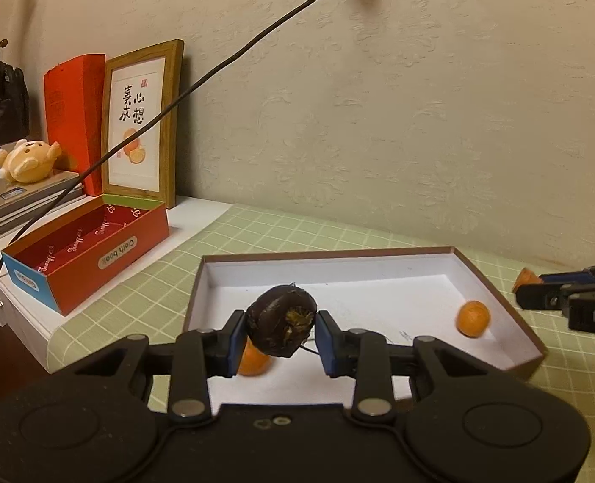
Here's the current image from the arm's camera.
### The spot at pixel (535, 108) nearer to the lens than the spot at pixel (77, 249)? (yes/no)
Yes.

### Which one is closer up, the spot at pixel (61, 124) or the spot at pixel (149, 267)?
The spot at pixel (149, 267).

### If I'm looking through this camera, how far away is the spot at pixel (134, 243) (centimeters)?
Around 40.9 centimeters.

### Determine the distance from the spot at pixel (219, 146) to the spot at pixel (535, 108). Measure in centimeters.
About 58.3 centimeters, straight-line.

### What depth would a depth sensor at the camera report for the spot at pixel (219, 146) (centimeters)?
Looks like 59.7 centimeters.

